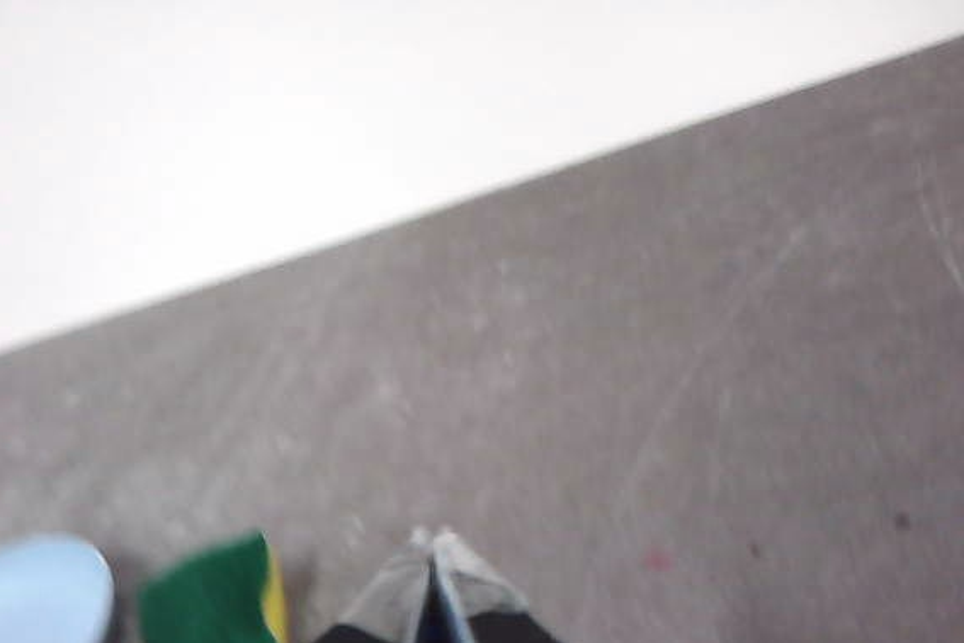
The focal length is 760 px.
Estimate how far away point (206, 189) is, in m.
0.790
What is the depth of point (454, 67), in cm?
70.0
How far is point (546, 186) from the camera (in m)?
0.723
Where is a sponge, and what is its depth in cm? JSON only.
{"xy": [215, 614], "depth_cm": 33.4}
